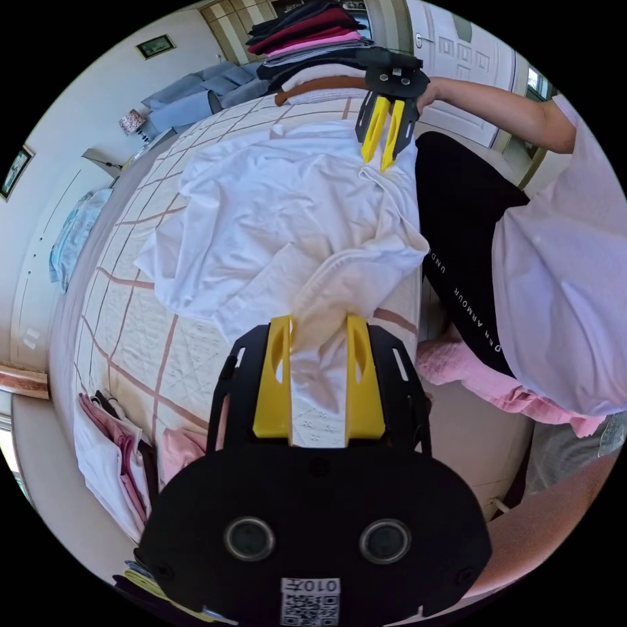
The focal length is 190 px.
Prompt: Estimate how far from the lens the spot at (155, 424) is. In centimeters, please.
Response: about 22.2 cm

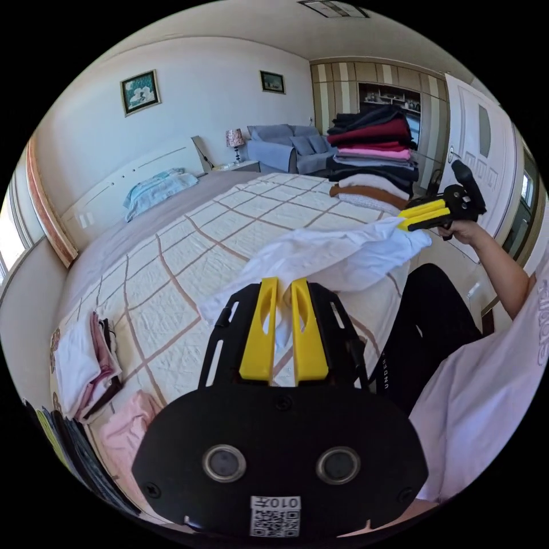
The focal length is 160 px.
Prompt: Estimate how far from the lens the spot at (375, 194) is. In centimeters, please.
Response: about 53.4 cm

